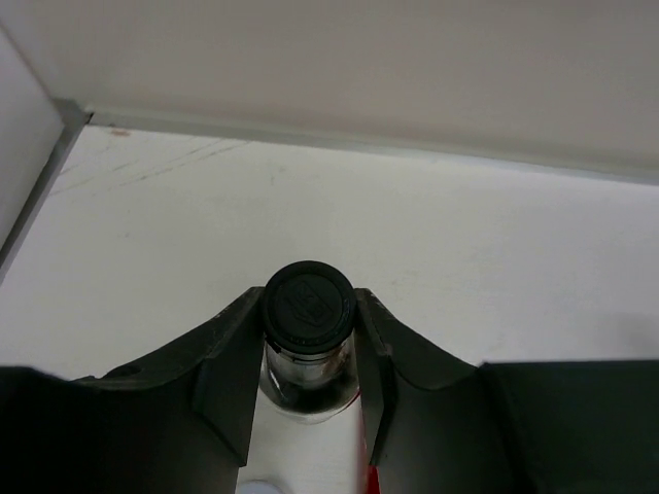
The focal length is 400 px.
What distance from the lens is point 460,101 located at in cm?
51.4

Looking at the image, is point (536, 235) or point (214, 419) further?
point (536, 235)

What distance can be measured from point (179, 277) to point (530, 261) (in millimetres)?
435

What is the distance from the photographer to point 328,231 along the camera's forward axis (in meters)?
0.514

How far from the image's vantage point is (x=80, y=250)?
491 millimetres

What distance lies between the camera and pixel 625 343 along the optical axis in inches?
18.09

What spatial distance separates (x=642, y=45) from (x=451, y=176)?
0.780 ft

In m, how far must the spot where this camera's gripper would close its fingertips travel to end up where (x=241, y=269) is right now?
0.349

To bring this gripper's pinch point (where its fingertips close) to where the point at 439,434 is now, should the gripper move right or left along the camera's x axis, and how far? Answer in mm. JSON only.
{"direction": "right", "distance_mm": 19}

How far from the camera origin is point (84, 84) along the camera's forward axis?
1.887 ft

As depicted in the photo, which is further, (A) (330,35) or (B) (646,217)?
(B) (646,217)

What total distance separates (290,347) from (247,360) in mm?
17

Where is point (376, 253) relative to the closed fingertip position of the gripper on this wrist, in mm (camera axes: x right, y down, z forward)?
(73, -15, 353)

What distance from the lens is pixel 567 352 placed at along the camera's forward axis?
45.3 cm

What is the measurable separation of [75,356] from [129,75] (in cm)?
37.5

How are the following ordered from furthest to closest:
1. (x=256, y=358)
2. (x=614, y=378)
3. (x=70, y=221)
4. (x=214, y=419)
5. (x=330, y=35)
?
1. (x=70, y=221)
2. (x=330, y=35)
3. (x=256, y=358)
4. (x=214, y=419)
5. (x=614, y=378)

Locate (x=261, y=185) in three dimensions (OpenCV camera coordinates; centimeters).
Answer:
(-8.2, -9.1, 54.4)

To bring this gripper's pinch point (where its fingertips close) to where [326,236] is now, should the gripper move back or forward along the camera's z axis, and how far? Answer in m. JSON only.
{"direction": "forward", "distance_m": 0.361}

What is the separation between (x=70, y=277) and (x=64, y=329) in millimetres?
65

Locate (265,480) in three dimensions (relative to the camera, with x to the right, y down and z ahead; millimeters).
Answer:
(-55, 218, 382)

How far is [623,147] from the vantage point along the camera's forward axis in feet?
1.793

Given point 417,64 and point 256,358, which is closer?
point 256,358

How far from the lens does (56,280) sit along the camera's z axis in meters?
0.472

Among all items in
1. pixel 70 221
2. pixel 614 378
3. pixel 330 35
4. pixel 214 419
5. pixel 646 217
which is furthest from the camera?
pixel 646 217

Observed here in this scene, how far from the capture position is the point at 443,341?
0.454 meters

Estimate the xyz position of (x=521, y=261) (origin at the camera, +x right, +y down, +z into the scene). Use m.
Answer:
(0.252, 0.012, 0.504)

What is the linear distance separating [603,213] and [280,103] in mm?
469
